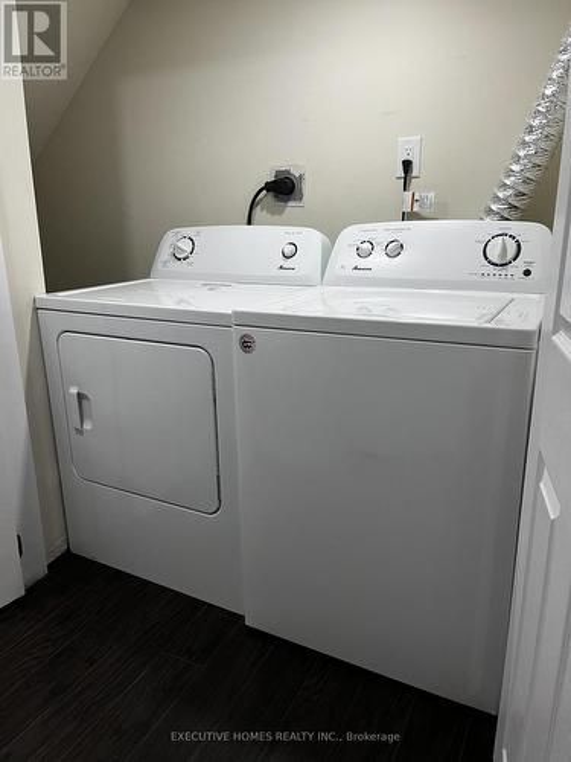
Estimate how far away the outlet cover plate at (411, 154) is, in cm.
185.0
